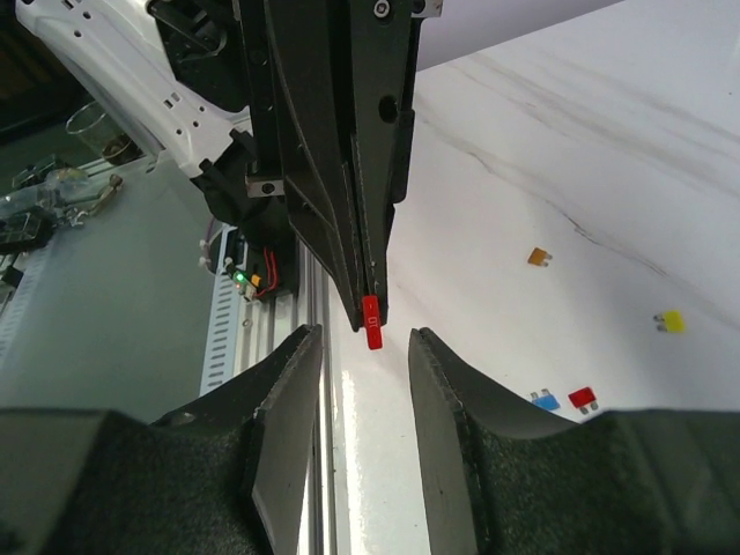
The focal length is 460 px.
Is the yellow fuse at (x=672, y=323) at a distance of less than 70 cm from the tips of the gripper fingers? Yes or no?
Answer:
Yes
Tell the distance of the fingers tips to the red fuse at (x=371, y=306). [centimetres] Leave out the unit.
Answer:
2
